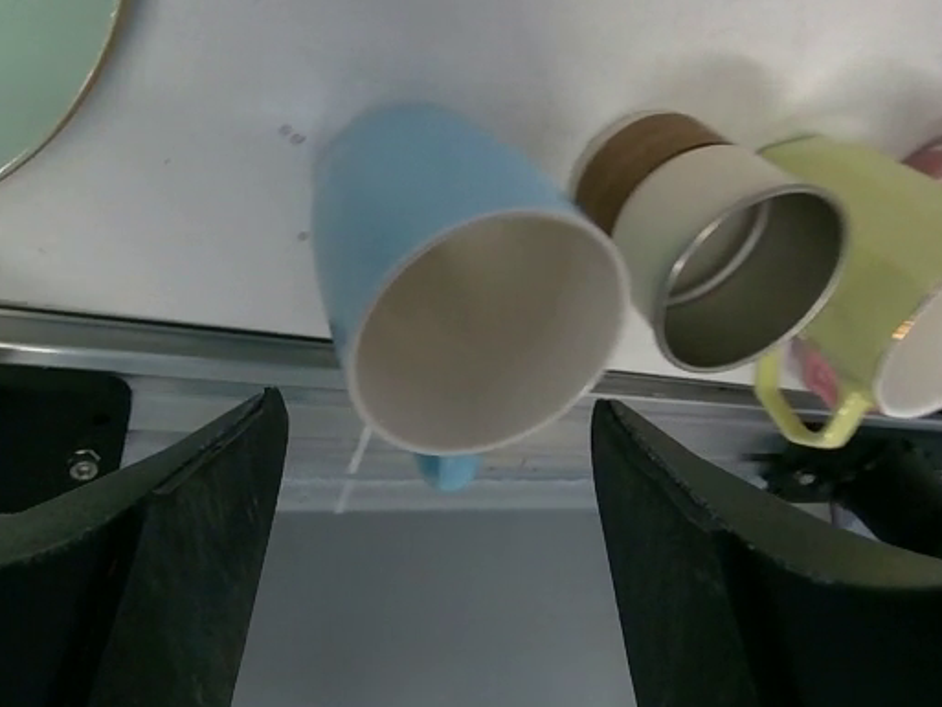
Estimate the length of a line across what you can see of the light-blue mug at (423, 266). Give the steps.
Actual size ≈ 12.3 cm
Opposite edges: (319, 158), (563, 410)
Size in pixels = √((563 − 319)² + (410 − 158)²) = 351 px
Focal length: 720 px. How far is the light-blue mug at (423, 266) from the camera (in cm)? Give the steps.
Distance from the camera = focal length × actual size / size in pixels = 720 × 12.3 / 351 = 25.2 cm
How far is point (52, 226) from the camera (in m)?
0.239
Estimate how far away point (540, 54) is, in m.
0.261
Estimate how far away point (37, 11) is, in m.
0.199
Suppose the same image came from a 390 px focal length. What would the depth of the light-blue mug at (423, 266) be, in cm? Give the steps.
Distance from the camera = focal length × actual size / size in pixels = 390 × 12.3 / 351 = 13.7 cm
